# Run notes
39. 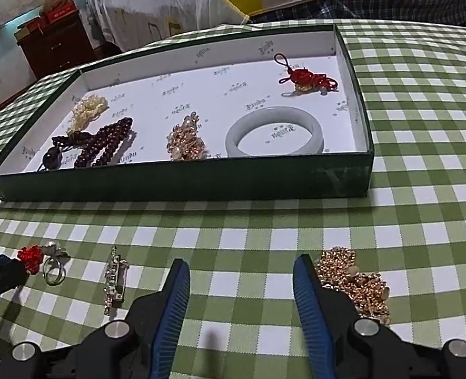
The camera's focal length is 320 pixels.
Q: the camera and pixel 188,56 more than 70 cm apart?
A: No
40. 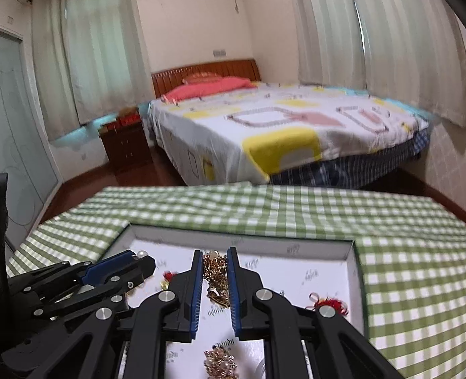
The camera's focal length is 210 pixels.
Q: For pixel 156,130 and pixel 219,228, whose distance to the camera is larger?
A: Pixel 156,130
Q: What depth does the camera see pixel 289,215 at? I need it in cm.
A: Approximately 33.5 cm
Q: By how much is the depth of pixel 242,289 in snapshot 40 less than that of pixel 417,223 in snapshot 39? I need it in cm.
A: 7.8 cm
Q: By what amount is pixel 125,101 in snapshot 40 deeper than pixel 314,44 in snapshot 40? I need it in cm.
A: Approximately 46.9 cm
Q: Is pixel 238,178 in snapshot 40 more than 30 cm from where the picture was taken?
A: Yes
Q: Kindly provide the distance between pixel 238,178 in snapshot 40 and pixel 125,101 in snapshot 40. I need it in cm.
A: Approximately 209.1 cm
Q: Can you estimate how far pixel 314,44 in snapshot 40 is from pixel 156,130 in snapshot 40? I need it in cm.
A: Approximately 166.7 cm
